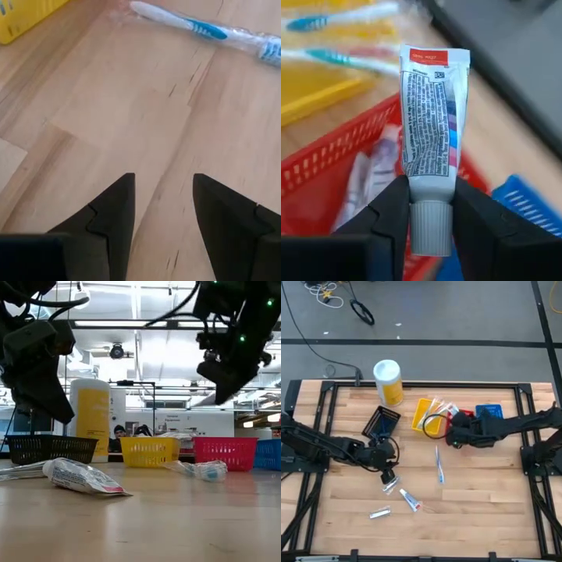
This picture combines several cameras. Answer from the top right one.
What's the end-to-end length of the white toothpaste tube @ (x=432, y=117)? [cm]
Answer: About 8.5 cm.
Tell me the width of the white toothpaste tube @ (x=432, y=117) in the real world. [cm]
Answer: About 2.3 cm.
